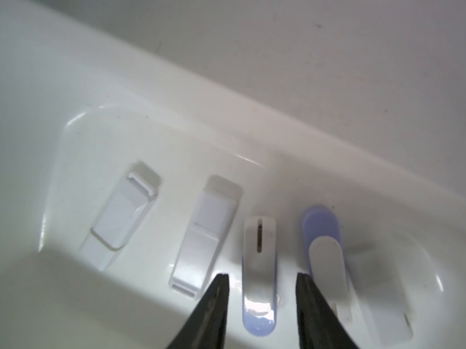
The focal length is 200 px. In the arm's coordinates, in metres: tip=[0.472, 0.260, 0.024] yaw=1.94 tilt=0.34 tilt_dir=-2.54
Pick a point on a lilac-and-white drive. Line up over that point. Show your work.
Lilac-and-white drive: at (325, 251)
Going straight down, the gripper lands at: (258, 277)
Error right in the picture ≈ 0.033 m
Error up in the picture ≈ 0.016 m
Picture right, in the arm's axes = (cos(yaw), sin(yaw)) = (cos(1.94), sin(1.94)) = (-0.361, 0.933)
Picture up, in the arm's axes = (-sin(yaw), cos(yaw)) = (-0.933, -0.361)
Move = error right * picture right + error up * picture up = 0.033 * (-0.361, 0.933) + 0.016 * (-0.933, -0.361) = (-0.027, 0.025) m
Goal = tip + move = (0.472, 0.260) + (-0.027, 0.025) = (0.445, 0.285) m
Distance to move = sqrt((-0.027)^2 + 0.025^2) = 0.037 m
Lined up to begin with (within 0.02 m)? 0.037 >= 0.02, so no
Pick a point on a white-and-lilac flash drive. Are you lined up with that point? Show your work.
White-and-lilac flash drive: at (259, 272)
Going straight down, the gripper lands at: (258, 277)
Error right in the picture ≈ 0.001 m
Error up in the picture ≈ 0.003 m
Picture right, in the arm's axes = (cos(yaw), sin(yaw)) = (cos(1.94), sin(1.94)) = (-0.361, 0.933)
Picture up, in the arm's axes = (-sin(yaw), cos(yaw)) = (-0.933, -0.361)
Move = error right * picture right + error up * picture up = 0.001 * (-0.361, 0.933) + 0.003 * (-0.933, -0.361) = (-0.003, 0.000) m
Goal = tip + move = (0.472, 0.260) + (-0.003, 0.000) = (0.469, 0.260) m
Distance to move = sqrt((-0.003)^2 + 0.000^2) = 0.003 m
Lined up (within 0.02 m)? 0.003 < 0.02, so yes
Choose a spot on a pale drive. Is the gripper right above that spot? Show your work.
Pale drive: at (204, 238)
Going straight down, the gripper lands at: (258, 277)
Error right in the picture ≈ -0.031 m
Error up in the picture ≈ 0.015 m
Picture right, in the arm's axes = (cos(yaw), sin(yaw)) = (cos(1.94), sin(1.94)) = (-0.361, 0.933)
Picture up, in the arm's axes = (-sin(yaw), cos(yaw)) = (-0.933, -0.361)
Move = error right * picture right + error up * picture up = -0.031 * (-0.361, 0.933) + 0.015 * (-0.933, -0.361) = (-0.003, -0.034) m
Goal = tip + move = (0.472, 0.260) + (-0.003, -0.034) = (0.469, 0.226) m
Distance to move = sqrt((-0.003)^2 + (-0.034)^2) = 0.034 m
Lined up (within 0.02 m)? 0.034 >= 0.02, so no
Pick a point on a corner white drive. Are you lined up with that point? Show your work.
Corner white drive: at (119, 220)
Going straight down, the gripper lands at: (258, 277)
Error right in the picture ≈ -0.078 m
Error up in the picture ≈ 0.024 m
Picture right, in the arm's axes = (cos(yaw), sin(yaw)) = (cos(1.94), sin(1.94)) = (-0.361, 0.933)
Picture up, in the arm's axes = (-sin(yaw), cos(yaw)) = (-0.933, -0.361)
Move = error right * picture right + error up * picture up = -0.078 * (-0.361, 0.933) + 0.024 * (-0.933, -0.361) = (0.006, -0.081) m
Goal = tip + move = (0.472, 0.260) + (0.006, -0.081) = (0.478, 0.179) m
Distance to move = sqrt(0.006^2 + (-0.081)^2) = 0.081 m
Lined up (within 0.02 m)? 0.081 >= 0.02, so no
